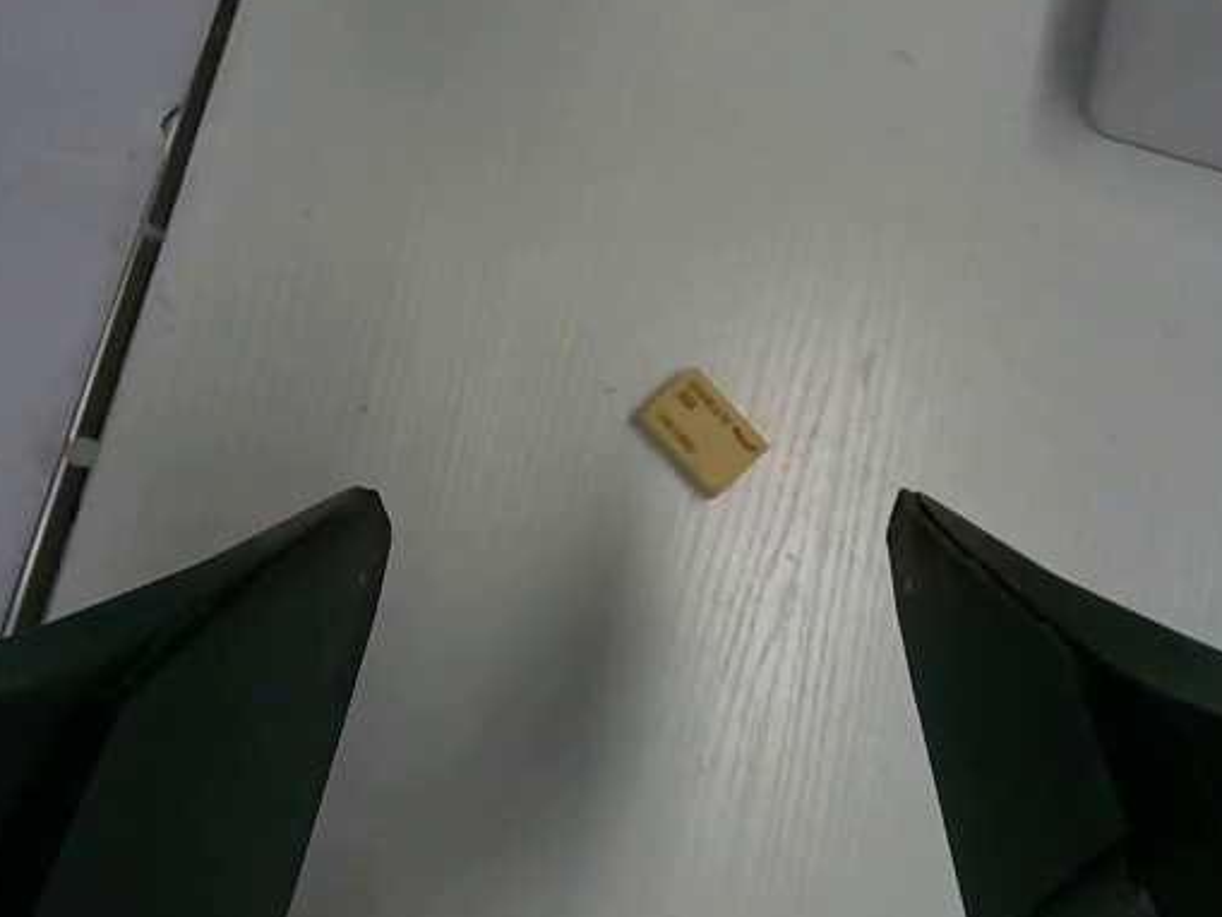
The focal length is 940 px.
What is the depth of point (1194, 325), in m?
0.303
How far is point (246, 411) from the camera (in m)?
0.264
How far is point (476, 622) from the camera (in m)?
0.264
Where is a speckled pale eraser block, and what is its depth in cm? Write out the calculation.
Pixel: (699, 430)
Edge pixels: (661, 389), (740, 474)
Apparent size = sqrt((740 - 661)**2 + (474 - 389)**2) = 116 px
Actual size ~ 3.3 cm
Depth = focal length * actual size / apparent size = 940 * 3.3 / 116 = 26.7 cm
